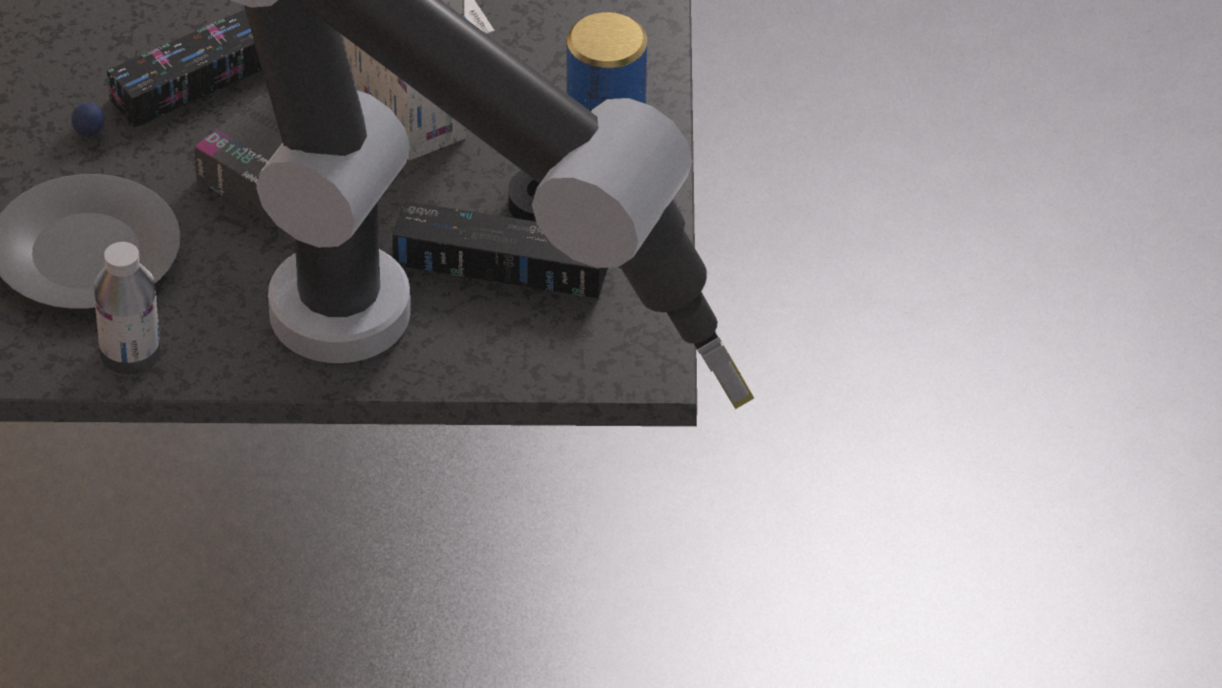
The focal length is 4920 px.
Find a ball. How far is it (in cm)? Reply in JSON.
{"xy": [88, 119], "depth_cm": 454.5}
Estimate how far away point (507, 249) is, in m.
4.415
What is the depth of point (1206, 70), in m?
5.760
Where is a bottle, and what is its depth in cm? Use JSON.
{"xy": [126, 311], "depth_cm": 430.0}
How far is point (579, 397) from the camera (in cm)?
434.3
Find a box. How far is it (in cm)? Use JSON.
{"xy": [488, 250], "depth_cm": 441.4}
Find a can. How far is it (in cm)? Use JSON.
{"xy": [606, 59], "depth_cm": 448.5}
